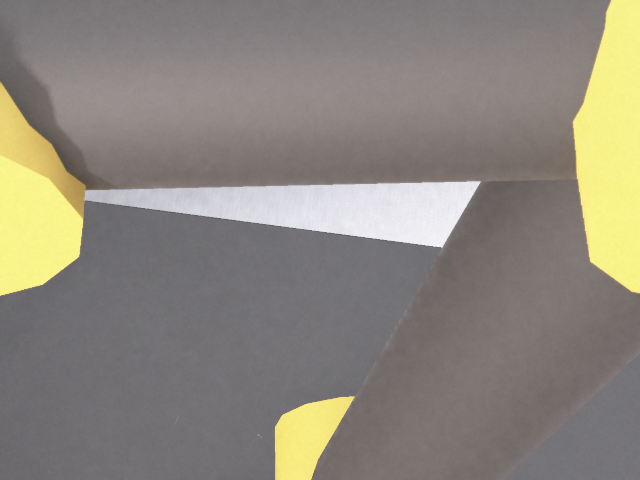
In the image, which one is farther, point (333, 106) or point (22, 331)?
point (22, 331)

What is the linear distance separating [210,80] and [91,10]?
0.037 m

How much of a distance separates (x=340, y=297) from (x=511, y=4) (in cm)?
62.2

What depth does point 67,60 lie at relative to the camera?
30.9 cm

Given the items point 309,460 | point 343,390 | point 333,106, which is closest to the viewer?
point 333,106

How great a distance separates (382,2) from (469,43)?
0.077 feet

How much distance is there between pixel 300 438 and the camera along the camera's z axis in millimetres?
705

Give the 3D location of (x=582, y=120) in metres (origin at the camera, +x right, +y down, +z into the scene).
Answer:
(0.062, -0.028, 0.282)

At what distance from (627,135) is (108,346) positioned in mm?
664

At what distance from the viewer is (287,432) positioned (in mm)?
717

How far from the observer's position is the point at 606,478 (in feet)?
2.712

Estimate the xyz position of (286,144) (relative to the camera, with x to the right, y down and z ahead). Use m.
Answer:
(-0.009, -0.025, 0.309)

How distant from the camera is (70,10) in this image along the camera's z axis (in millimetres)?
309

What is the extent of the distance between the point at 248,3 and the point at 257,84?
0.020m

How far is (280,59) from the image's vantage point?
0.968 feet

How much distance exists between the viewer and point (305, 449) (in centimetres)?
69.9

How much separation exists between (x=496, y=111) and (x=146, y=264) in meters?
0.645

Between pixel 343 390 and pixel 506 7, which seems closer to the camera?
pixel 506 7

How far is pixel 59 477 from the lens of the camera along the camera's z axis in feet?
2.723

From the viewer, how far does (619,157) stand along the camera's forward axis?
0.261 m

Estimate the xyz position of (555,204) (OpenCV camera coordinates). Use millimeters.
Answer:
(68, -10, 344)

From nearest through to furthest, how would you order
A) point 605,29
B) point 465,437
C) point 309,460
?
point 605,29 < point 465,437 < point 309,460

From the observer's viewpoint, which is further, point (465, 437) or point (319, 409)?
point (319, 409)
